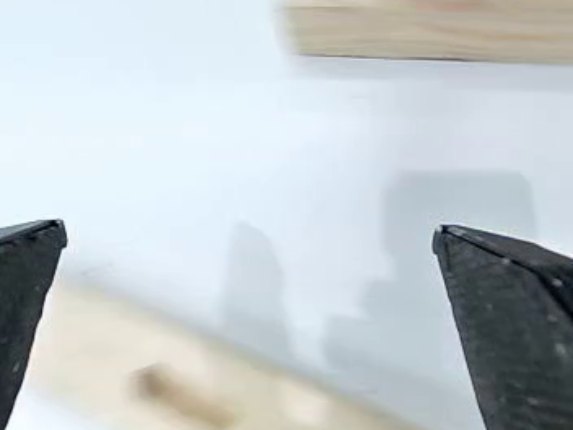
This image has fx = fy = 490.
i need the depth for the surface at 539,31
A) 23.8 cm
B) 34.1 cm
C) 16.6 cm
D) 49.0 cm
C
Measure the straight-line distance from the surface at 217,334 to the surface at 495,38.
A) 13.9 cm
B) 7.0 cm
A
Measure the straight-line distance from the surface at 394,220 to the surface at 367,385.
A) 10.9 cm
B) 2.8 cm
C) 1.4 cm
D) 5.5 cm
D
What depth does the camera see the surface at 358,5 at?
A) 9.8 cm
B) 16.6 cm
B
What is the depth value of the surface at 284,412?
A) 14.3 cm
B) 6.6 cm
A
